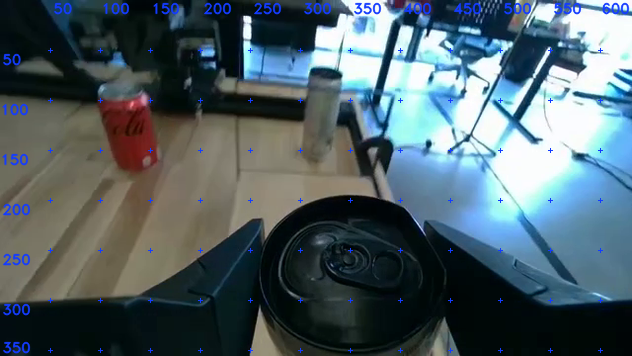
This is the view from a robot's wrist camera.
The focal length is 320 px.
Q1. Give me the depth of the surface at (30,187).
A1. 0.44 metres

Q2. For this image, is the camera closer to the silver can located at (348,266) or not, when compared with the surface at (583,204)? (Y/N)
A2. Y

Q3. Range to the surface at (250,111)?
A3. 0.68 metres

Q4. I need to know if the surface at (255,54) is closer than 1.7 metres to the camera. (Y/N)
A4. N

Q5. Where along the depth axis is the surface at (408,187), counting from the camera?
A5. 1.99 metres

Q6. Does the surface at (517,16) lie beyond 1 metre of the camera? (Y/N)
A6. Y

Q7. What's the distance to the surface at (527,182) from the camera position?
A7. 2.25 metres

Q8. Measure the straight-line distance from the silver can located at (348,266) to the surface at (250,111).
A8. 0.63 metres

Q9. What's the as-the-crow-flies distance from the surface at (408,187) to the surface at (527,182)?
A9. 0.96 metres

